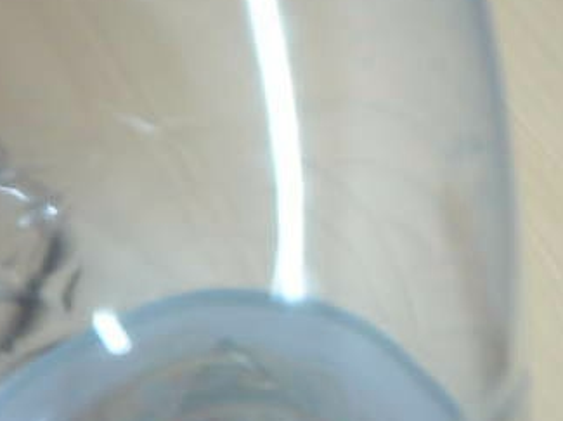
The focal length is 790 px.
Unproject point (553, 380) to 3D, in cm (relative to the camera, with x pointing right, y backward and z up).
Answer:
(10.9, -30.6, -6.8)

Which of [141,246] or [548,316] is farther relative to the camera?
[548,316]

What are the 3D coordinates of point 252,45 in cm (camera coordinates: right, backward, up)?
(-1.2, -35.1, 7.1)

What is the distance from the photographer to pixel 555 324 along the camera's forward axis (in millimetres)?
324

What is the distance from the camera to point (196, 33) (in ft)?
1.123

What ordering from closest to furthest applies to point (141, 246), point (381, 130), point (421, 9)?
point (141, 246) < point (381, 130) < point (421, 9)

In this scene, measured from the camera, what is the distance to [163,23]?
13.34 inches

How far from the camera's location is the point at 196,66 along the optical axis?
33.2cm

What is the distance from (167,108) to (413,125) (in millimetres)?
115

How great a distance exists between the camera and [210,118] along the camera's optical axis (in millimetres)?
318

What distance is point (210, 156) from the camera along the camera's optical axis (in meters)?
0.306

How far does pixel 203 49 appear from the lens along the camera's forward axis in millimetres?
339

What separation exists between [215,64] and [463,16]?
0.160 m

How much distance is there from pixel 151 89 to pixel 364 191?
3.69 inches

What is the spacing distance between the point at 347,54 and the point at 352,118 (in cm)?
4.0

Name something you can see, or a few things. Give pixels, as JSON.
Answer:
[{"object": "bottle", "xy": [201, 385]}]

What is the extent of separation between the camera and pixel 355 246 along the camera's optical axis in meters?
0.305

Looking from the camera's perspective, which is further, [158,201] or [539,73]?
[539,73]
